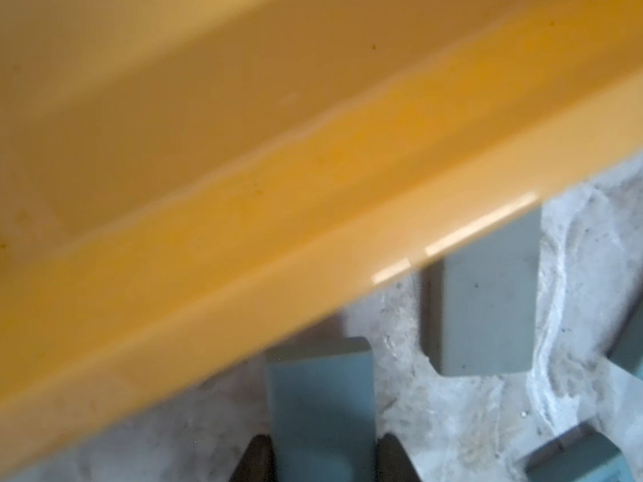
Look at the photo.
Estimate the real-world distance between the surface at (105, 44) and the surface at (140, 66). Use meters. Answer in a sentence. The Euclidean distance from the surface at (105, 44) to the surface at (140, 66) measures 0.008 m.
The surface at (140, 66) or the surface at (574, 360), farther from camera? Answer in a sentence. Comparing the surface at (574, 360) and the surface at (140, 66), the more distant object is the surface at (574, 360).
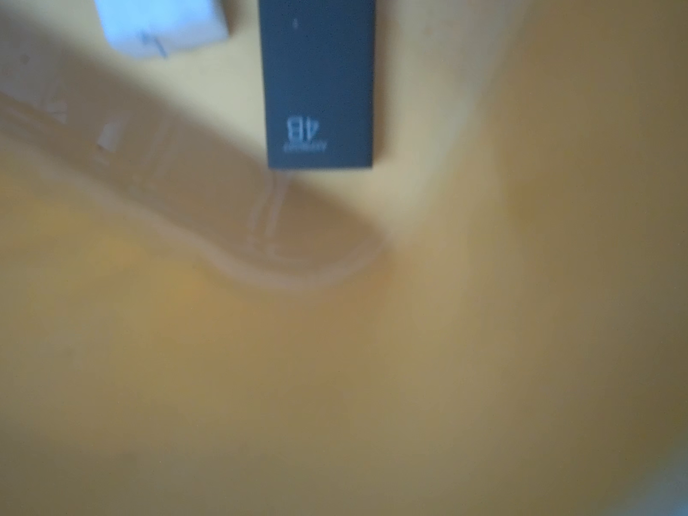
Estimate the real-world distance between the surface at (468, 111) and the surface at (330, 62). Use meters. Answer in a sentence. The Euclidean distance from the surface at (468, 111) to the surface at (330, 62) measures 0.036 m.
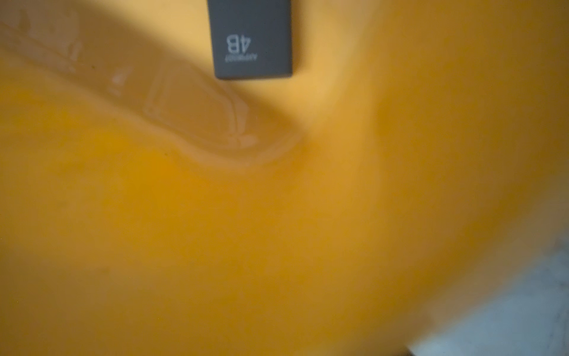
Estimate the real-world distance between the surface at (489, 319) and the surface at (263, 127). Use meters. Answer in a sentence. The Euclidean distance from the surface at (489, 319) to the surface at (263, 127) measures 0.149 m.
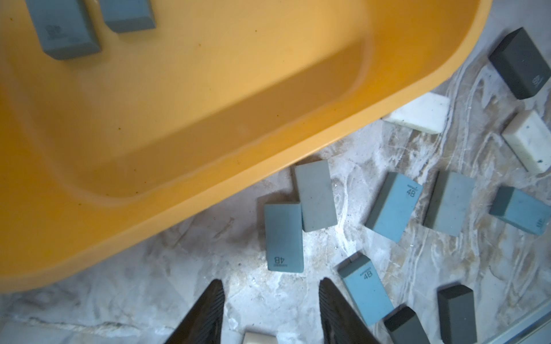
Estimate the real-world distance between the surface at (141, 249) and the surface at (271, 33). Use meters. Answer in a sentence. The Euclidean distance from the surface at (141, 249) to the surface at (271, 33) measures 0.158 m.
